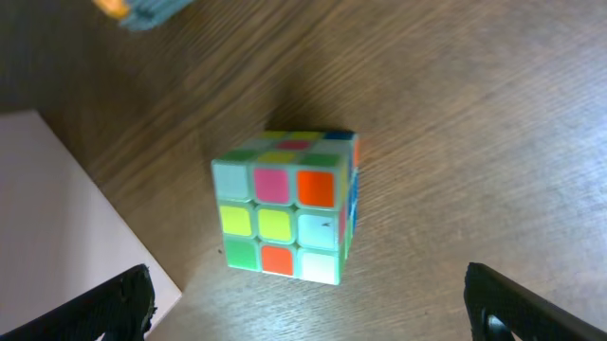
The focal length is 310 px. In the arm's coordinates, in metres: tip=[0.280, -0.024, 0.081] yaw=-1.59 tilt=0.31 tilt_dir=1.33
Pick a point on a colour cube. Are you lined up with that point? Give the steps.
Colour cube: at (285, 178)
Going straight down, the gripper lands at: (326, 226)
Gap right in the image ≈ -0.017 m
Gap up in the image ≈ 0.019 m
Image right, in the arm's axes = (cos(yaw), sin(yaw)) = (cos(-1.59), sin(-1.59)) = (-0.019, -1.000)
Image up, in the arm's axes = (-sin(yaw), cos(yaw)) = (1.000, -0.019)
Move = gap right × image right + gap up × image up = -0.017 × (-0.019, -1.000) + 0.019 × (1.000, -0.019) = (0.019, 0.017) m
Target = tip + move = (0.280, -0.024) + (0.019, 0.017) = (0.299, -0.007) m
Distance to move = √(0.019² + 0.017²) = 0.025 m
Lined up (within 0.02 m)? 0.025 ≥ 0.02, so no
